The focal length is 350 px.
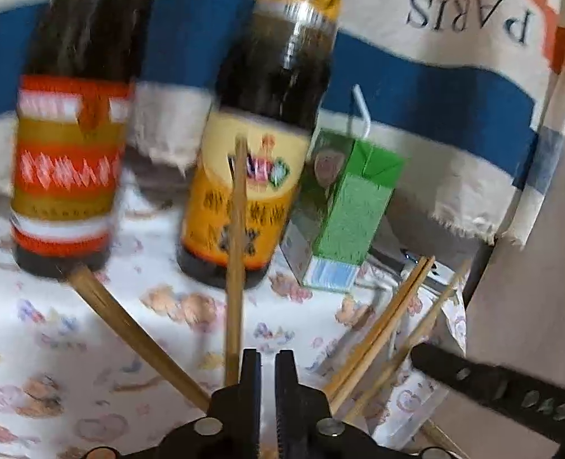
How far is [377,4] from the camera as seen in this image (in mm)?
217

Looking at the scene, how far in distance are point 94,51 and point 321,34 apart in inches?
4.43

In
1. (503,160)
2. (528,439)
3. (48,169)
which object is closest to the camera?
(48,169)

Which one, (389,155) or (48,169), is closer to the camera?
(48,169)

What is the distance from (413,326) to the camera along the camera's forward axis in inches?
11.01

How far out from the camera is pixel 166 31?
0.545 ft

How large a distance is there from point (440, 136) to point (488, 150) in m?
0.041

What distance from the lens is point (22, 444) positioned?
0.454ft

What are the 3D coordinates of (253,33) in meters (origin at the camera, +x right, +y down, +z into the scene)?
(-0.014, -0.104, 0.159)

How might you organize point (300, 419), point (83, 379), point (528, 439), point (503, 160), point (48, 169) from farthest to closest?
1. point (528, 439)
2. point (503, 160)
3. point (83, 379)
4. point (48, 169)
5. point (300, 419)

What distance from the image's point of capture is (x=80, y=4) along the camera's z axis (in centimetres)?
11.3

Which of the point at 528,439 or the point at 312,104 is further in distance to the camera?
the point at 528,439

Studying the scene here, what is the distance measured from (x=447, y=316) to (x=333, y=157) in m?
0.198

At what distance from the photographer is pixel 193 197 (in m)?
0.190

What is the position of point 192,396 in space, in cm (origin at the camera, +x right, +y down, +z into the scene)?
(-3.7, 6.8, 12.6)

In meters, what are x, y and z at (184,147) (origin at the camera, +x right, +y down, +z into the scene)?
(-0.056, -0.049, 0.192)

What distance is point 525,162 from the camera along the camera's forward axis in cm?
27.4

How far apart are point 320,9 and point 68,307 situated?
0.195 m

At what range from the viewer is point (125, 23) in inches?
5.10

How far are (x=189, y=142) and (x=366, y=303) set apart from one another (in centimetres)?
16.8

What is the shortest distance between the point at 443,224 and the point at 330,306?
10.0 cm

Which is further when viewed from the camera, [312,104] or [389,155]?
[389,155]

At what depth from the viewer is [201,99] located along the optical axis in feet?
0.597
